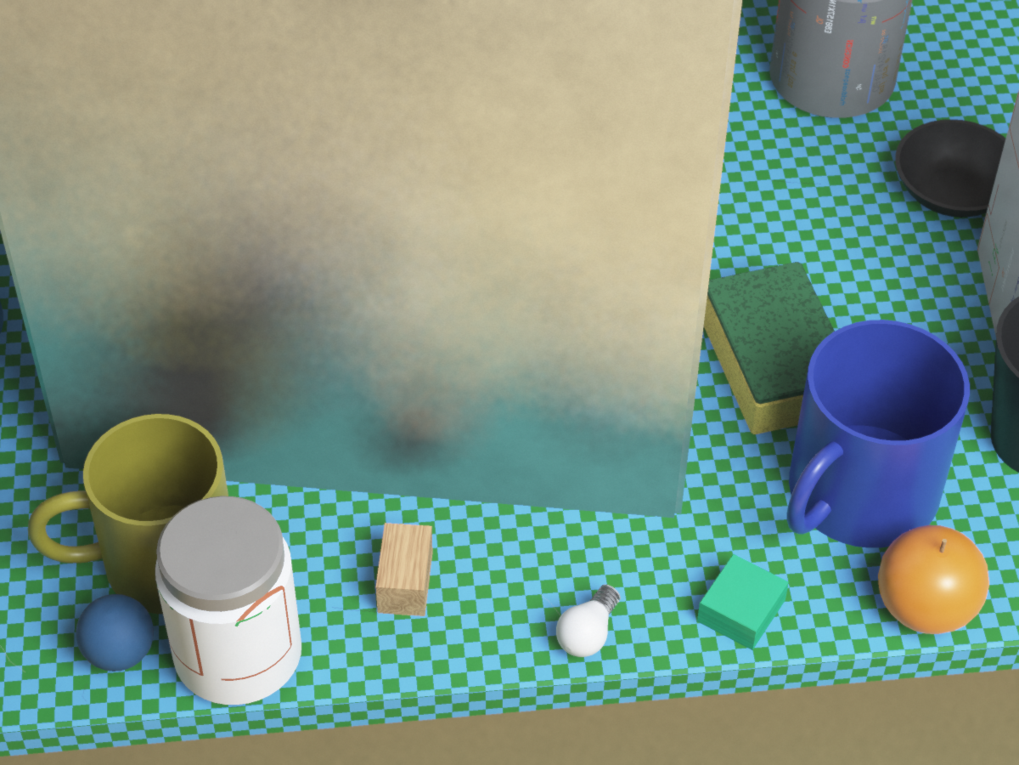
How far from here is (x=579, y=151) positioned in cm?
105.9

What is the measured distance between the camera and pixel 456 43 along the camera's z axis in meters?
1.01

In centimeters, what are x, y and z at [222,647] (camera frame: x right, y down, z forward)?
(-15.3, 14.1, 115.3)

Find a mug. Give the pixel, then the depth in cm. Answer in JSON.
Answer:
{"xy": [138, 488], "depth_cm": 126.4}

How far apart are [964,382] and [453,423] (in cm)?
29.1

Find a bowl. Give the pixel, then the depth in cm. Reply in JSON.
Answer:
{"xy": [950, 166], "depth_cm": 146.8}

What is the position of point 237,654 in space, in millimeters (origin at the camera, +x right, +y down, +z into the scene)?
(-146, 146, 1160)

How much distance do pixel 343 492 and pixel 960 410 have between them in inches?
14.42

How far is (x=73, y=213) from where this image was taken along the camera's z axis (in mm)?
1129

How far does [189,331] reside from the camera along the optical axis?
47.08 inches

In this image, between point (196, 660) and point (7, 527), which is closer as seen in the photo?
point (196, 660)

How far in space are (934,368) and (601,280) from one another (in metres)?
0.24

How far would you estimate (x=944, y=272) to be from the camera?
141.3 cm

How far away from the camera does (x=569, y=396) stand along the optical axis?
47.56 inches

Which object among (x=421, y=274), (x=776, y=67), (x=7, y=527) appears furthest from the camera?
(x=776, y=67)

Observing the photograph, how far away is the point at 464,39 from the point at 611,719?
1.02m

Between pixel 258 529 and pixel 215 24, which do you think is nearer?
pixel 215 24

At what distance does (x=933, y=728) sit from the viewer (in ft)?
6.28

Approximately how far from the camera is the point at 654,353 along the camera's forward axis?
1172 millimetres
